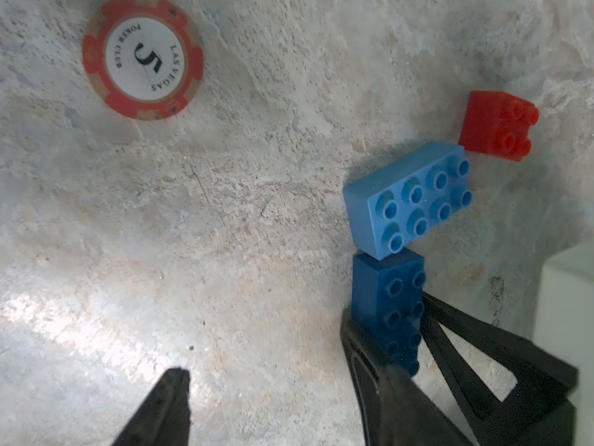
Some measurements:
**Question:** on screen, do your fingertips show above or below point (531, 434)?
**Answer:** above

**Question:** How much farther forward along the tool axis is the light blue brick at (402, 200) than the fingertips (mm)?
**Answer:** 89 mm

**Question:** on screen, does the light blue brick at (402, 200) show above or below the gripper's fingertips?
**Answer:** above

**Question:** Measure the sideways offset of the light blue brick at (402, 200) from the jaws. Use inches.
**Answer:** right by 2.2 in

